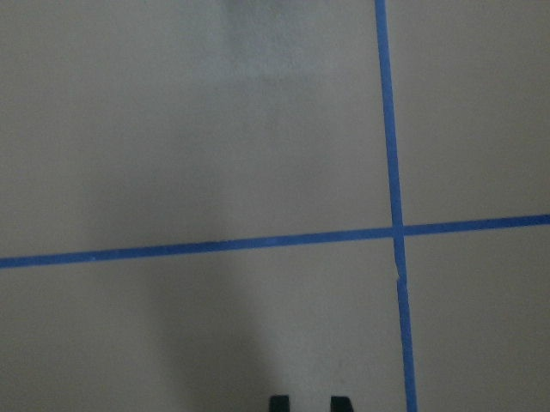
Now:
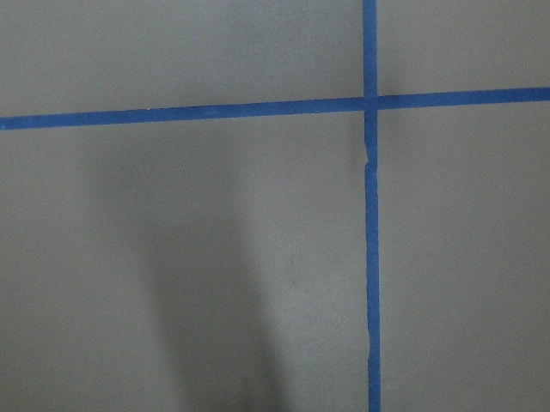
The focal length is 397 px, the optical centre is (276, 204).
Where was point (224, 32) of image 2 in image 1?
[280, 179]
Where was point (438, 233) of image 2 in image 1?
[460, 334]
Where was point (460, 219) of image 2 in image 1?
[476, 321]
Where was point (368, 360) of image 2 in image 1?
out of view
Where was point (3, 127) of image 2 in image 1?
[95, 257]
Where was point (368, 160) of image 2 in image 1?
[398, 276]
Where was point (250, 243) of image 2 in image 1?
[304, 349]
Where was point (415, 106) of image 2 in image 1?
[433, 232]
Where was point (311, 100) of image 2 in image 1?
[351, 230]
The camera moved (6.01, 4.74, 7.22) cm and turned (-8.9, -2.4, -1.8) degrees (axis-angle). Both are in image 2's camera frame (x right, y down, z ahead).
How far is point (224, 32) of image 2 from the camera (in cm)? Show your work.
Same point in image 1: (280, 179)
Lens distortion: small
Corrected for the turn = (280, 179) rotated by (8.9, 2.4, 1.8) degrees = (299, 116)
Shift in y = 116 - 32 = 84 px
Pixels from centre = 116 - 204 = -88 px
Depth = (focal length × move down - pixels from centre × move ahead) / shift = (397 × 4.74 - (-88) × 7.22) / 84 = (1881.78 - (-635.36)) / 84 = 2517.14 / 84 = 30.0 cm
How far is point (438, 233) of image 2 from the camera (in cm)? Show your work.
Same point in image 1: (460, 334)
Lens distortion: small
Corrected for the turn = (460, 334) rotated by (8.9, 2.4, 1.8) degrees = (470, 276)
Shift in y = 276 - 233 = 43 px
Pixels from centre = 276 - 204 = 72 px
Depth = (focal length × move down - pixels from centre × move ahead) / shift = (397 × 4.74 - 72 × 7.22) / 43 = (1881.78 - 519.84) / 43 = 1361.94 / 43 = 31.7 cm
